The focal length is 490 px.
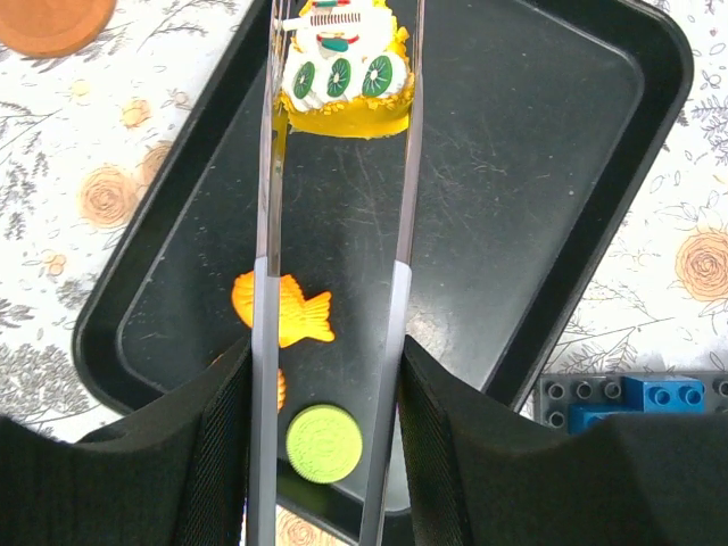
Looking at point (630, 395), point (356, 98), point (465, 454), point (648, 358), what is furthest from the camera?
point (648, 358)

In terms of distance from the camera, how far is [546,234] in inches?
11.73

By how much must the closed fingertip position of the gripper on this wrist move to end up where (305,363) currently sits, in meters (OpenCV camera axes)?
(-0.025, 0.034, 0.142)

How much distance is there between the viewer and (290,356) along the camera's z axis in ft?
0.954

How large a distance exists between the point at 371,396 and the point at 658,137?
0.217 metres

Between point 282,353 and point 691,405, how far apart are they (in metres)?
0.223

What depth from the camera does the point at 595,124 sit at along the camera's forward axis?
0.989 ft

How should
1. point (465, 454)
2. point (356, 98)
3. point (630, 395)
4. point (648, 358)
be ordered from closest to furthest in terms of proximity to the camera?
1. point (465, 454)
2. point (356, 98)
3. point (630, 395)
4. point (648, 358)

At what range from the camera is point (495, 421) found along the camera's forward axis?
0.082 metres

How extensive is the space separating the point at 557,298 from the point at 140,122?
270 mm

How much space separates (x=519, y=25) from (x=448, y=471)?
300 millimetres

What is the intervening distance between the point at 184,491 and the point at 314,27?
126 millimetres

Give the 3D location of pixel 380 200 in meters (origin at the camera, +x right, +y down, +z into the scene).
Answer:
(0.009, -0.043, 0.296)

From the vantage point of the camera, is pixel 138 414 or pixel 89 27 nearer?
pixel 138 414

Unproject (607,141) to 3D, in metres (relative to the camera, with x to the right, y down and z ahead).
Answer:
(0.146, -0.079, 0.301)

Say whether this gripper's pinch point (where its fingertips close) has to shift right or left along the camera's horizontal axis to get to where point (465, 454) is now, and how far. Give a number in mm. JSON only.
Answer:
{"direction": "right", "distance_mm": 25}

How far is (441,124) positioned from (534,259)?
9.8 centimetres

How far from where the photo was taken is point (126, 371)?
286 millimetres

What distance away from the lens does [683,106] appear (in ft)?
0.913

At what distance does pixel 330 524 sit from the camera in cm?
26.6

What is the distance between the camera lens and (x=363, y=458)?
0.946 feet

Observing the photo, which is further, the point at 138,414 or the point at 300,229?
the point at 300,229

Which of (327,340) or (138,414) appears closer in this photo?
(138,414)

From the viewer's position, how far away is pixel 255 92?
29.7 centimetres

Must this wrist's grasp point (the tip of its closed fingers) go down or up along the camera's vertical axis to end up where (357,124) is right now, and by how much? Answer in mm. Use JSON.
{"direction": "up", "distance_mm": 63}

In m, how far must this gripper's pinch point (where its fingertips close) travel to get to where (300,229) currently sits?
0.156

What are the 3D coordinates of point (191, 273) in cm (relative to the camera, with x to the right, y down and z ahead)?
(-10.5, 0.0, 29.1)
